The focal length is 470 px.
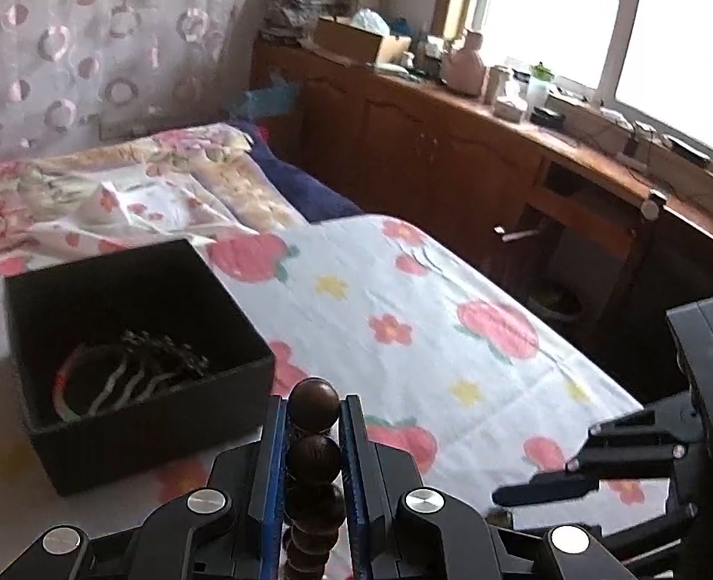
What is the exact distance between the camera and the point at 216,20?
1.82 m

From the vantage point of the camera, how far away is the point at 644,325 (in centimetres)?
76.9

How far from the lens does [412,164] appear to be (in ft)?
5.25

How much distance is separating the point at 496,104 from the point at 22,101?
5.893ft

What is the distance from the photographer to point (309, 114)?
190.0 cm

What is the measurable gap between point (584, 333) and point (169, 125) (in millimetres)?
1914

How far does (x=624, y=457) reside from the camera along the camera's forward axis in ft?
0.69

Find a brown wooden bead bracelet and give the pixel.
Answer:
(314, 462)

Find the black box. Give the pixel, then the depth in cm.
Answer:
(239, 385), 22.5 cm

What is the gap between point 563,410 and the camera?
0.33 meters

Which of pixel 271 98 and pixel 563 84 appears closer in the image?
pixel 563 84

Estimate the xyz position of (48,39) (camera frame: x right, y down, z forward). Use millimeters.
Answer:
(-1195, -1005, 1383)

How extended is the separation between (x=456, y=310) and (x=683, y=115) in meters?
1.53

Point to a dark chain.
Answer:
(131, 373)

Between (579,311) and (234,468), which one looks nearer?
(234,468)

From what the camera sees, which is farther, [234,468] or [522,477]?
[522,477]

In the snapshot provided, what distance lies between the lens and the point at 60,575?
0.170 feet

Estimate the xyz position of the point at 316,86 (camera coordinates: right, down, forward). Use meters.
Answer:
(-0.154, -0.841, 1.830)

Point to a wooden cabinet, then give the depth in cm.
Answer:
(470, 154), 142.2 cm

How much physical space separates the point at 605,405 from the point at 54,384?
0.40 metres

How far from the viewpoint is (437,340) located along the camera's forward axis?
0.37 m
